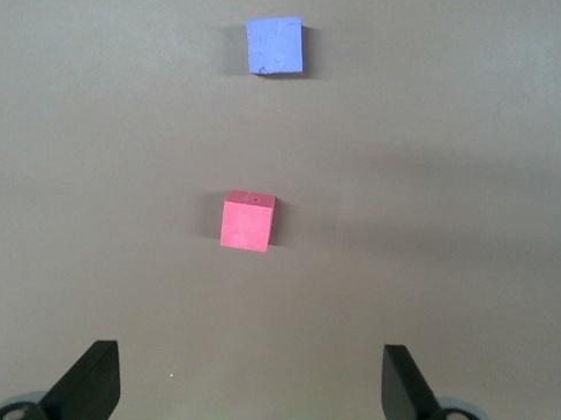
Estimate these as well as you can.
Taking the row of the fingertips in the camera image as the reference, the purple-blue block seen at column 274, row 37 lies above it.
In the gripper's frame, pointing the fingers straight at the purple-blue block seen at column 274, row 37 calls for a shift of 0.4 cm right and 21.6 cm up.
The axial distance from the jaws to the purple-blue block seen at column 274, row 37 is 35.9 cm.
